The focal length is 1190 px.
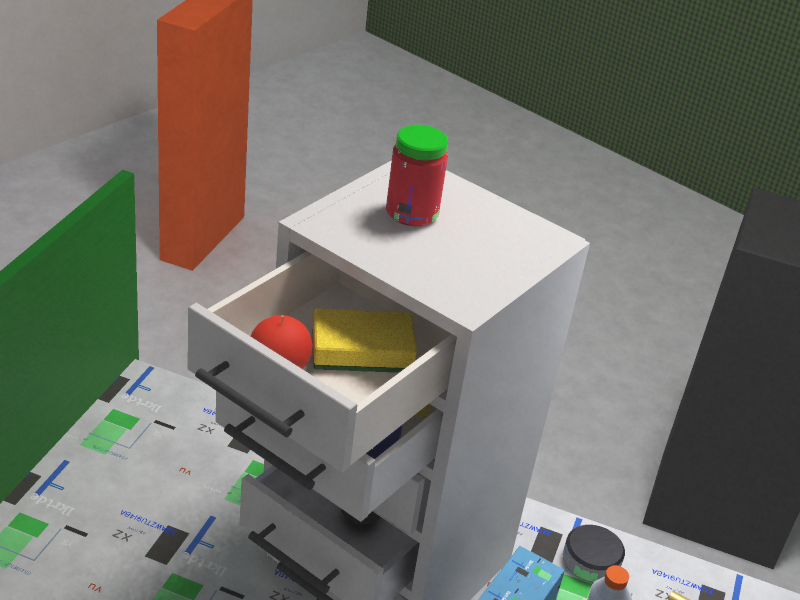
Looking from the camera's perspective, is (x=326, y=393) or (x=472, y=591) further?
(x=472, y=591)

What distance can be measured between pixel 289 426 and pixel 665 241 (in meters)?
3.158

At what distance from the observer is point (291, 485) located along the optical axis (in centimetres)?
158.8

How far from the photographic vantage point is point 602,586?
155.1 cm

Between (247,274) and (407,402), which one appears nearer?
(407,402)

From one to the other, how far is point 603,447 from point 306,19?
2450mm

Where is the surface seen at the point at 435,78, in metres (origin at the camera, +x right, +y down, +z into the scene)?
(0.147, -0.919, 4.948)

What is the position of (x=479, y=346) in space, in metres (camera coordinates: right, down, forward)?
(0.084, 0.049, 1.259)

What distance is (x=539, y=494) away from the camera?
10.166ft

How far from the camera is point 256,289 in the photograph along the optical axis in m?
1.307

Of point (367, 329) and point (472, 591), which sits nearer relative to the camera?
point (367, 329)

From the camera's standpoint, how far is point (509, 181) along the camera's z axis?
4.349 metres

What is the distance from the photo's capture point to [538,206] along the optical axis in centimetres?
423.3

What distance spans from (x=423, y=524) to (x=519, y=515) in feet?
0.900

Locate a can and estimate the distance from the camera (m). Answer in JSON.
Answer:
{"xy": [592, 551], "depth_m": 1.696}

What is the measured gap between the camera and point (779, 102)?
160.43 inches

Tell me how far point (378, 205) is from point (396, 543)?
45.2cm

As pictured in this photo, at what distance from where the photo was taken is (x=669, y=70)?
4.310 meters
